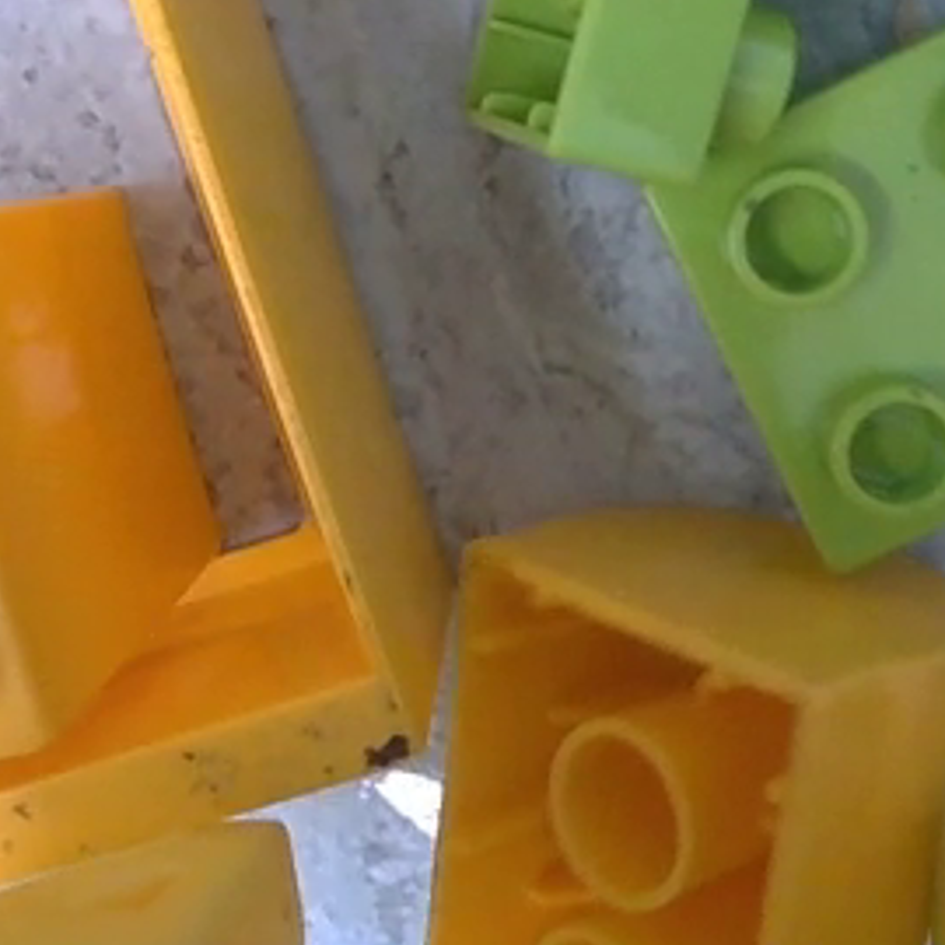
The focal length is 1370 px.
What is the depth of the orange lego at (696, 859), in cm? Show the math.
Physical size: about 3.6 cm
Edge pixels: (442, 833), (929, 883)
Size in the image = sqrt((929 - 442)^2 + (883 - 833)^2) = 490 px
Distance from the camera = focal length * physical size / size in the image = 1370 * 3.6 / 490 = 10.1 cm
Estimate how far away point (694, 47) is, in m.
0.081
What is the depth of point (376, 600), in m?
0.088
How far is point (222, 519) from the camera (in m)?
0.116
